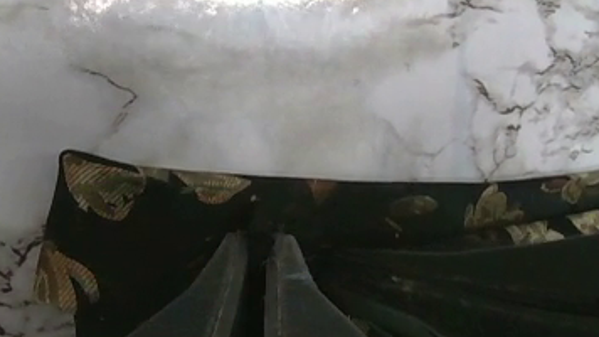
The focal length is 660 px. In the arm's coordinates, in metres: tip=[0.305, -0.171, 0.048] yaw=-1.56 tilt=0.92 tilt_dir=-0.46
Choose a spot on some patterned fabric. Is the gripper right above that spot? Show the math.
Patterned fabric: at (133, 231)
Spot straight below the gripper: (208, 231)
Gap right in the image ~ -0.020 m
Gap up in the image ~ 0.001 m
Image right, in the arm's axes = (cos(yaw), sin(yaw)) = (cos(-1.56), sin(-1.56)) = (0.011, -1.000)
Image up, in the arm's axes = (-sin(yaw), cos(yaw)) = (1.000, 0.011)
Move = gap right * image right + gap up * image up = -0.020 * (0.011, -1.000) + 0.001 * (1.000, 0.011) = (0.001, 0.020) m
Goal = tip + move = (0.305, -0.171) + (0.001, 0.020) = (0.306, -0.151) m
Length of the move = sqrt(0.001**2 + 0.020**2) = 0.02002 m
Lined up (within 0.02 m)? 0.02002 >= 0.02, so no
